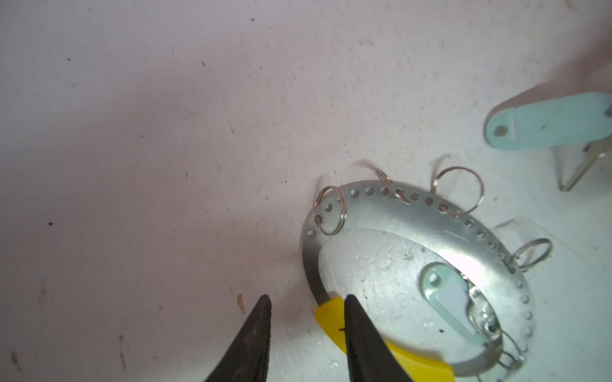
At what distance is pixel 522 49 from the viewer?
12.3 centimetres

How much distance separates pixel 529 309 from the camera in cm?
11.9

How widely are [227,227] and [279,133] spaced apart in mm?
56

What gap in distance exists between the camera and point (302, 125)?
0.392ft

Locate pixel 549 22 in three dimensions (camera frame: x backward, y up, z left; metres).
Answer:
(-0.124, 0.089, -0.140)

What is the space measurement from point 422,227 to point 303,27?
12.4cm

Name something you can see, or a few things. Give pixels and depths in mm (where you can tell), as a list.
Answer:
- yellow sleeve (331, 313): 114 mm
- keyring (397, 212)
- table (165, 132): 118 mm

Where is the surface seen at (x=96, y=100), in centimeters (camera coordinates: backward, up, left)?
(-11.8, 4.5, 11.7)

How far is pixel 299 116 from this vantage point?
0.120 metres

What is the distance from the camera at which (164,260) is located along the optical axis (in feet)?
0.381

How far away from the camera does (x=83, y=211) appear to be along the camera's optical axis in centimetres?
11.6

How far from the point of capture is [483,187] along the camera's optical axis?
0.121m

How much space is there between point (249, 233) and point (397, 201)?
84mm

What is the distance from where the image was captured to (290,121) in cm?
11.9

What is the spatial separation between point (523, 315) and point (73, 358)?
0.806 ft
